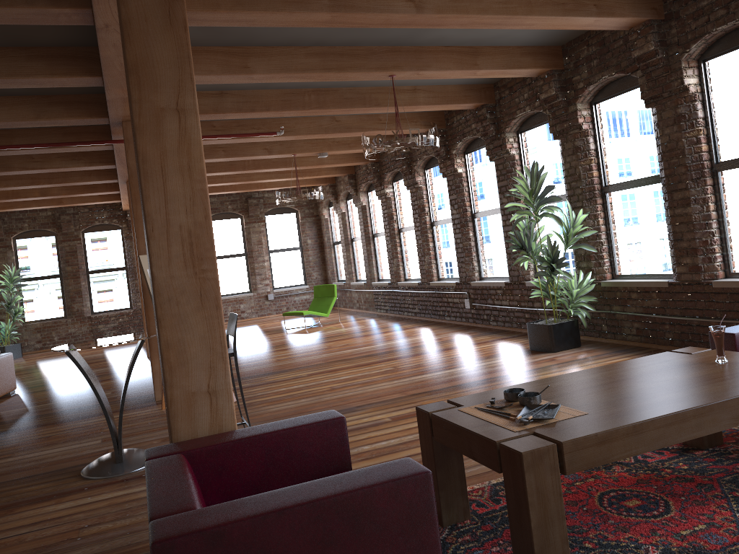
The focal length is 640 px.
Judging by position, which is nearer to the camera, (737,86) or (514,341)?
(737,86)

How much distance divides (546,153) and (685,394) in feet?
18.9

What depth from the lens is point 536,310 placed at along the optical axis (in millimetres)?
8368

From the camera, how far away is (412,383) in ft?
20.5

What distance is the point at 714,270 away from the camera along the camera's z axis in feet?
19.1

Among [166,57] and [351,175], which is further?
[351,175]

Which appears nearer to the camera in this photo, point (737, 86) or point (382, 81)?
point (737, 86)

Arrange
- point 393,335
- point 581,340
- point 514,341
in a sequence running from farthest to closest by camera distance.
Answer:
point 393,335, point 514,341, point 581,340

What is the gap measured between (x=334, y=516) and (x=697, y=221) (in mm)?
5142

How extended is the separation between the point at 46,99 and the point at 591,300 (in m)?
6.24

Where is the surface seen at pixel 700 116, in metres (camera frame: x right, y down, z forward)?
(3.01, -1.19, 5.81)

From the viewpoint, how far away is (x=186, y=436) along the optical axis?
2.85 metres

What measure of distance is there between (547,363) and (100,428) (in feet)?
14.2

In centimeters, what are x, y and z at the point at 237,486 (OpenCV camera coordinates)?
(-56, 101, 269)

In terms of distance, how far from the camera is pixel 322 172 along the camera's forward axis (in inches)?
546

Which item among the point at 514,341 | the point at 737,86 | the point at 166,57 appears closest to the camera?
the point at 166,57

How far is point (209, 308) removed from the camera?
9.56 ft

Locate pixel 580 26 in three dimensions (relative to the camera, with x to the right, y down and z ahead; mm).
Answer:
(1915, -2007, 5801)

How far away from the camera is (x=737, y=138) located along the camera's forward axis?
5.59m

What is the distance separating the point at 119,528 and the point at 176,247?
1.70 metres

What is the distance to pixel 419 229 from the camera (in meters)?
11.4

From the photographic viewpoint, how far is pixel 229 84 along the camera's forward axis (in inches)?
283

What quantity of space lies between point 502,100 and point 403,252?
4.76 metres
